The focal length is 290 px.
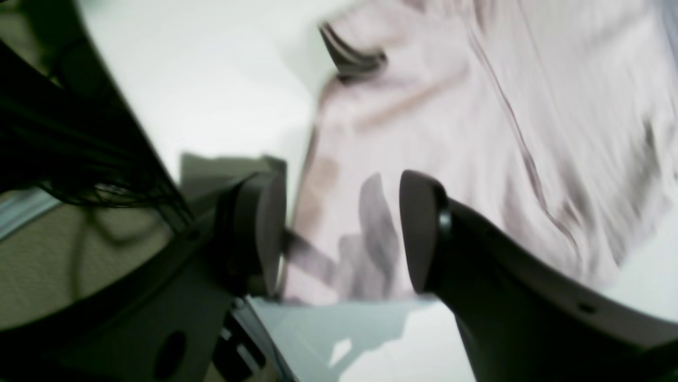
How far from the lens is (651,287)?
0.319 meters

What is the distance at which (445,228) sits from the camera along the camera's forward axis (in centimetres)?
7.9
